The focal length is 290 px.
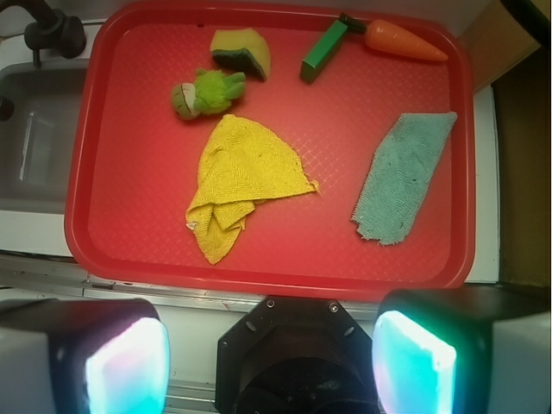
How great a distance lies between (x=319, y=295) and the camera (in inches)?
10.84

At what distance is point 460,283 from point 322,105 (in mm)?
231

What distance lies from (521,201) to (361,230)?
17.1 cm

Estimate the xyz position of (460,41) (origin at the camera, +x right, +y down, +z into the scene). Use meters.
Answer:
(0.230, -0.197, 0.305)

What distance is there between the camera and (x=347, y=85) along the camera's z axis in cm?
30.4

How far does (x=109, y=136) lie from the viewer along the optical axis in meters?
0.310

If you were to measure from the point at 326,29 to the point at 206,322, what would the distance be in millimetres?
343

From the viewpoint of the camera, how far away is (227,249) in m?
0.288

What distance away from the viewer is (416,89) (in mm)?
302

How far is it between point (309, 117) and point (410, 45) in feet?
0.435

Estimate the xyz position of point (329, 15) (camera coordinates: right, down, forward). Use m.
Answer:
(0.074, -0.214, 0.298)

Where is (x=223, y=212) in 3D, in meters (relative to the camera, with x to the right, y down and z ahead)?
(-0.037, 0.001, 0.278)

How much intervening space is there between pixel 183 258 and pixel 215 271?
36 millimetres

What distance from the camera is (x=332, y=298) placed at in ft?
0.902

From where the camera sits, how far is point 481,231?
11.50 inches

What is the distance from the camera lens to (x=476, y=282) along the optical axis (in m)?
0.288

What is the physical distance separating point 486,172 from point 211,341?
34.7 cm

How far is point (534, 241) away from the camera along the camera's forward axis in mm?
255
